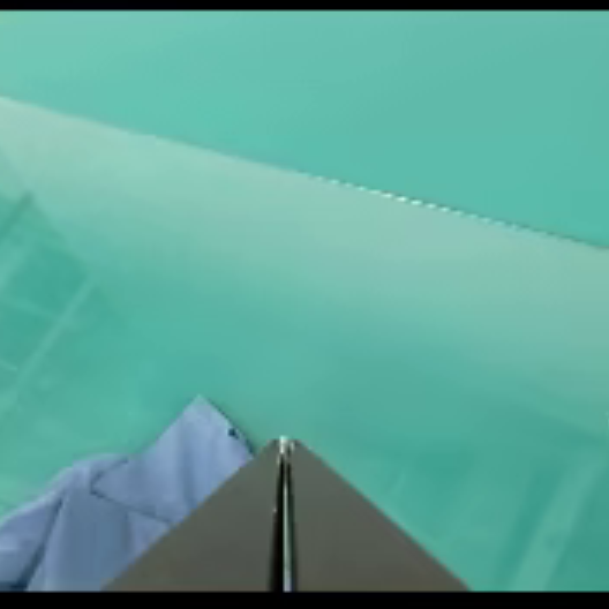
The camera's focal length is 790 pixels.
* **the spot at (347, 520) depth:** 12.7 cm
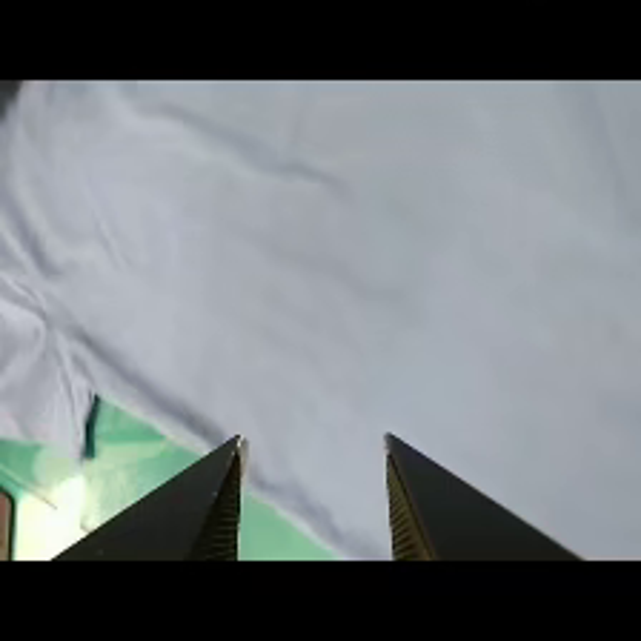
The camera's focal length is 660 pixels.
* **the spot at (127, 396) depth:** 49.6 cm
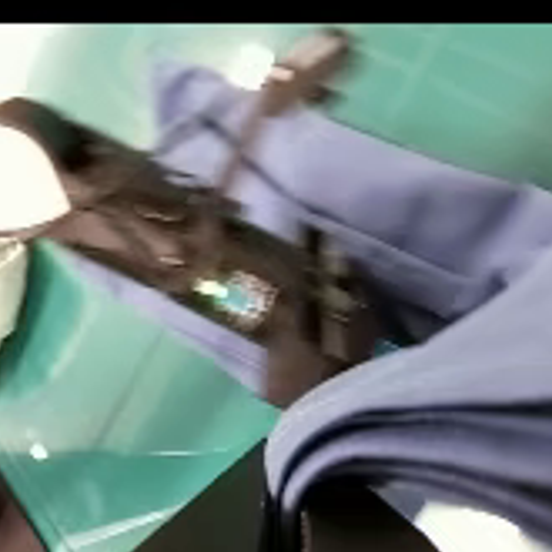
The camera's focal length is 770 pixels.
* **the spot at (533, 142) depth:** 44.4 cm
